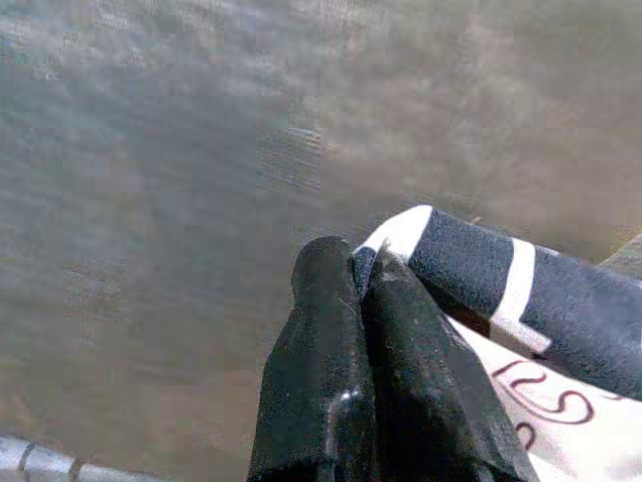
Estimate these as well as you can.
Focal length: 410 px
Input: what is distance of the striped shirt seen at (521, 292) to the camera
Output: In camera coordinates, the striped shirt seen at (521, 292) has a depth of 10.0 centimetres.
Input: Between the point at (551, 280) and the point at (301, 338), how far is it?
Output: Going straight from the point at (301, 338) to the point at (551, 280) covers 7.2 centimetres.
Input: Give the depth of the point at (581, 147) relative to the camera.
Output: The distance between the lens and the point at (581, 147) is 9.9 centimetres.
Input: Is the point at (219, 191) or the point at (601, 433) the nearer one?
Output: Of the point at (219, 191) and the point at (601, 433), the one in front from the camera's view is the point at (601, 433).
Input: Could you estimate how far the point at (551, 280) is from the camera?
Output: The point at (551, 280) is at a depth of 10.1 centimetres.
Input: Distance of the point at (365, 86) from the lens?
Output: The range from the camera to the point at (365, 86) is 9.9 centimetres.
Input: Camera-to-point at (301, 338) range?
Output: In camera coordinates, the point at (301, 338) has a depth of 6.3 centimetres.
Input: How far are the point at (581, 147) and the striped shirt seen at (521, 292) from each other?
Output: The actual distance between the point at (581, 147) and the striped shirt seen at (521, 292) is close to 3.9 centimetres.
